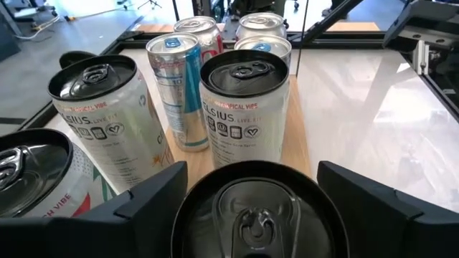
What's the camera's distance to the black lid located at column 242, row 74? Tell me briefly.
The camera is 14.9 cm from the black lid located at column 242, row 74.
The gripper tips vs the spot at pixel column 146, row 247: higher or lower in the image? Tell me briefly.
The gripper tips are higher in the image.
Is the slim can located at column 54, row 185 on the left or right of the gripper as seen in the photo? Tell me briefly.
Left, that's it.
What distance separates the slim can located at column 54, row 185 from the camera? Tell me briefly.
About 9.6 cm from the camera.
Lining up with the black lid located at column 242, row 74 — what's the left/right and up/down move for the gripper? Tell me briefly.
Jog 0.3 cm left and 3.9 cm up.
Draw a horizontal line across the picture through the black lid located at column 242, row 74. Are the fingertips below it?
Yes.
